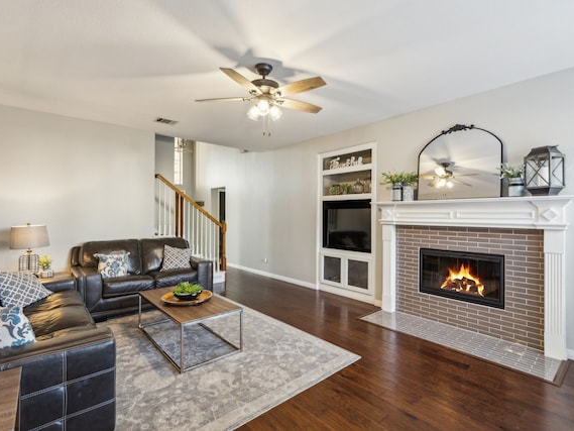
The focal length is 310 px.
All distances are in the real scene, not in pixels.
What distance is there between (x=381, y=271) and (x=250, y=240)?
11.4ft

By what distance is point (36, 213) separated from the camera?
14.6 feet

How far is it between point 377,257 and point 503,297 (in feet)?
5.52

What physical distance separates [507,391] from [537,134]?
2.52 m

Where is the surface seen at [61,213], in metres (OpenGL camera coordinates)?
(-3.34, 0.03, -4.61)

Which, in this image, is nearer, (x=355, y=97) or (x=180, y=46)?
(x=180, y=46)

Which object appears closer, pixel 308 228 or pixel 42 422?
pixel 42 422

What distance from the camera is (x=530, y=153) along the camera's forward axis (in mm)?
3026

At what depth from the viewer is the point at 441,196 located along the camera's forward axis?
3823mm

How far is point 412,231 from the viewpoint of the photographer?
4.15 m

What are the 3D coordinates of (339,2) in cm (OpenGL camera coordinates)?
(36, 144, -207)

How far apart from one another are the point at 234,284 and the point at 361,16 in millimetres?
4892

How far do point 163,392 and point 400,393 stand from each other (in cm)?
185

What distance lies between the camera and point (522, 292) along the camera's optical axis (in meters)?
3.19

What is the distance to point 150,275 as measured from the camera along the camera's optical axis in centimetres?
446

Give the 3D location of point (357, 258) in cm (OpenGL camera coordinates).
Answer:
(116, -71, -497)

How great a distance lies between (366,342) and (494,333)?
1455 mm

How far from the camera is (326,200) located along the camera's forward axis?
5482mm

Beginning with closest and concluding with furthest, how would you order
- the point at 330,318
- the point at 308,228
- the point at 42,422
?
1. the point at 42,422
2. the point at 330,318
3. the point at 308,228

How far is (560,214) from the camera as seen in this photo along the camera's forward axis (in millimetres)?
2851

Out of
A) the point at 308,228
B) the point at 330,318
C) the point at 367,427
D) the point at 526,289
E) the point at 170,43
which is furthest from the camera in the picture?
the point at 308,228

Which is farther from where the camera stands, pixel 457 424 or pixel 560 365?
pixel 560 365

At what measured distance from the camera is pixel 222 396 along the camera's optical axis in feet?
7.70
